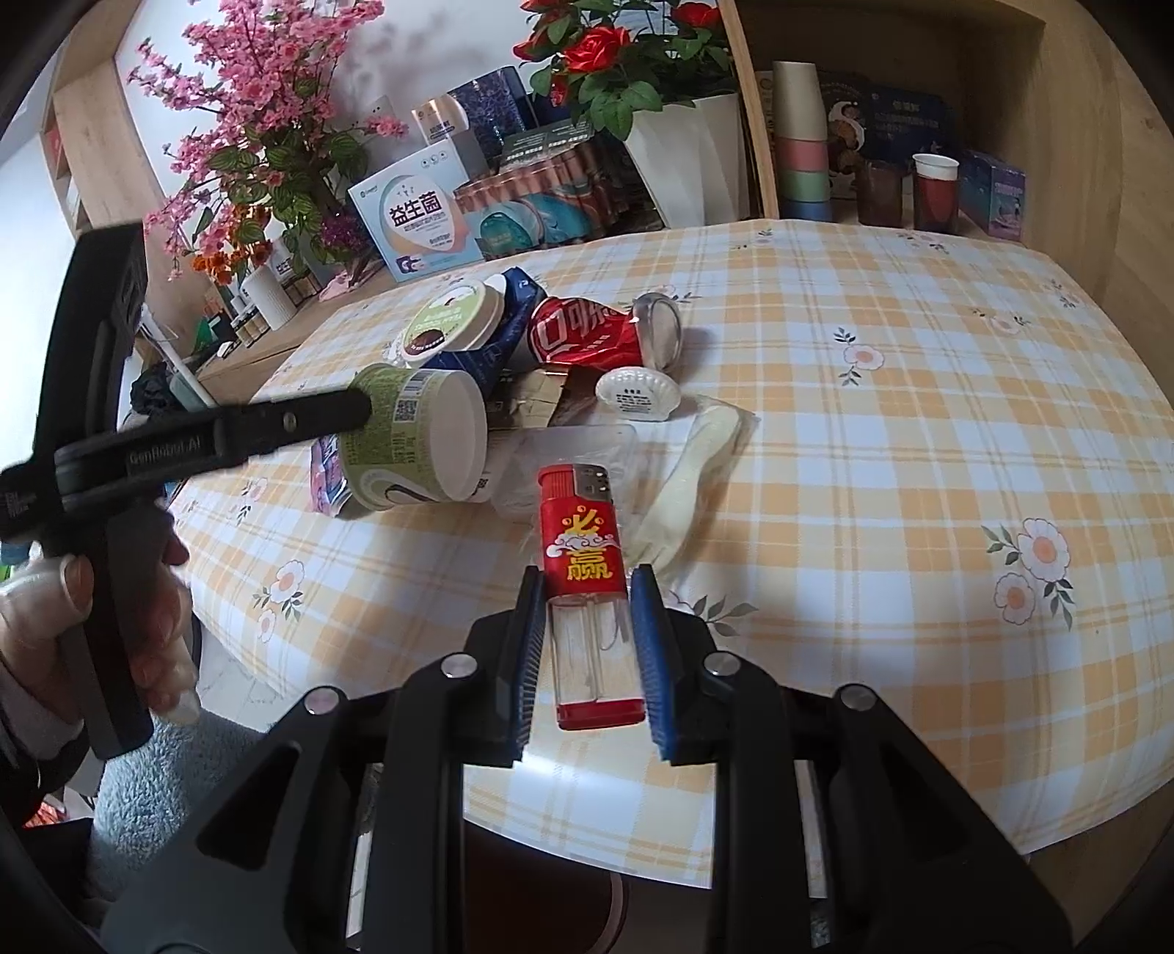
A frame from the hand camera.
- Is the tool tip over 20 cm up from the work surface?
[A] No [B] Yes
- A
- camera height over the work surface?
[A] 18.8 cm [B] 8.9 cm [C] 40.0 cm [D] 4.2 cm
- A
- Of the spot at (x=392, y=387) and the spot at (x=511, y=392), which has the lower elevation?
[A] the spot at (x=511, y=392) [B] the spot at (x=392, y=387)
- A
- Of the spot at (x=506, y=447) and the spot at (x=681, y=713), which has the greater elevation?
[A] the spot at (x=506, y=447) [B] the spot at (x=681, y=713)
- B
